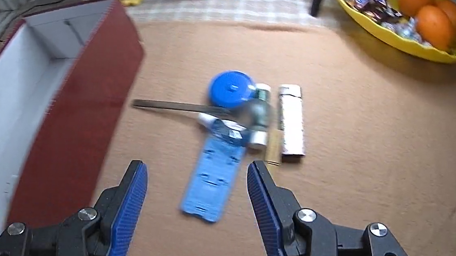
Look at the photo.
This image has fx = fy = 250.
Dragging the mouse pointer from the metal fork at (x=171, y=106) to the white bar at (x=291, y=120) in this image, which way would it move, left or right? Right.
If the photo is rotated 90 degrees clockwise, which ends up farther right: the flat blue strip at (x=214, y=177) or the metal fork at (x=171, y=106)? The metal fork.
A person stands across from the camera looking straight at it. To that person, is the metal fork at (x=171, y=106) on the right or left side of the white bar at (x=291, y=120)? Right.
